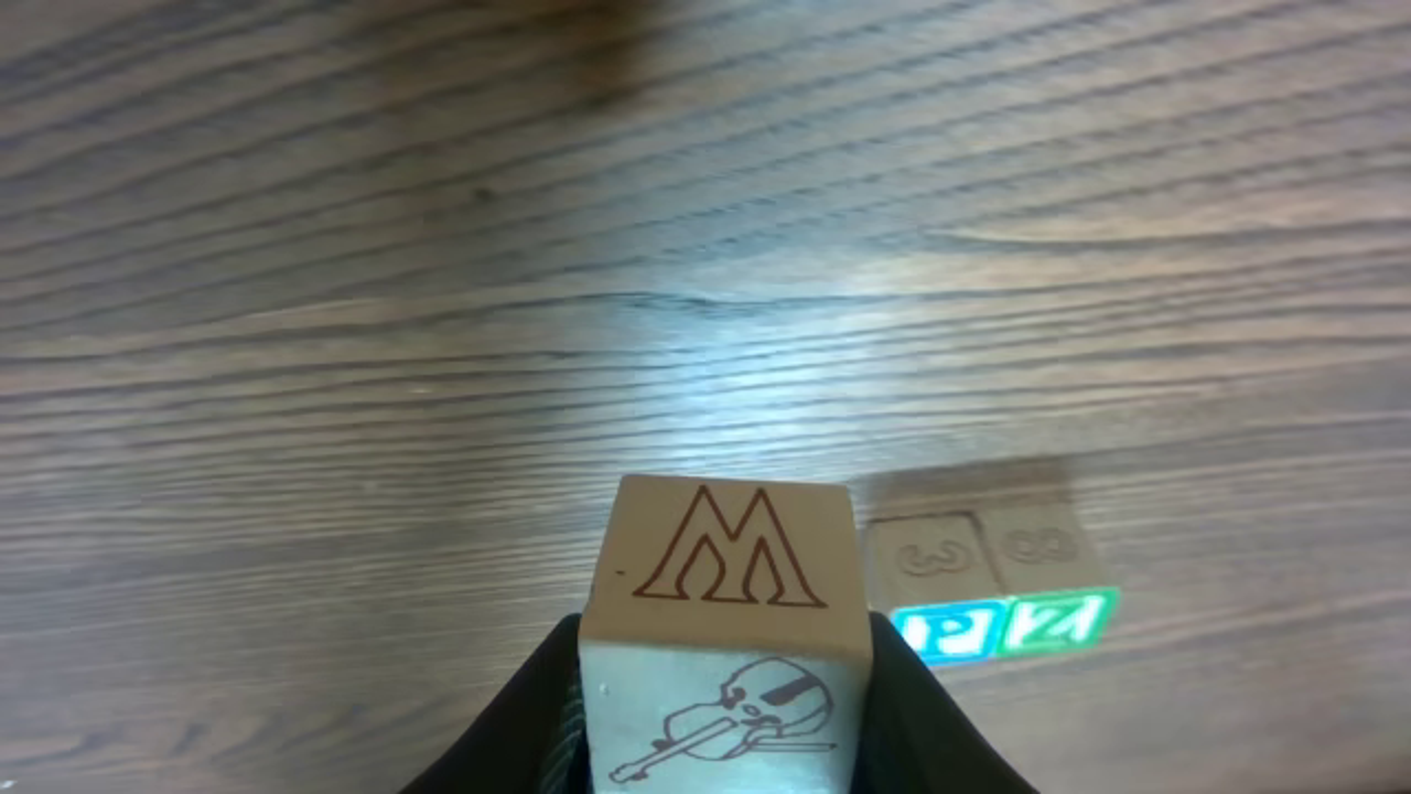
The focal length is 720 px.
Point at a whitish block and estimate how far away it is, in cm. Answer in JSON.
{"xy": [722, 636], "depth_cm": 7.6}
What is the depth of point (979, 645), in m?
0.200
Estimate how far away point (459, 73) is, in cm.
12.5
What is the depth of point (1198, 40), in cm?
12.9
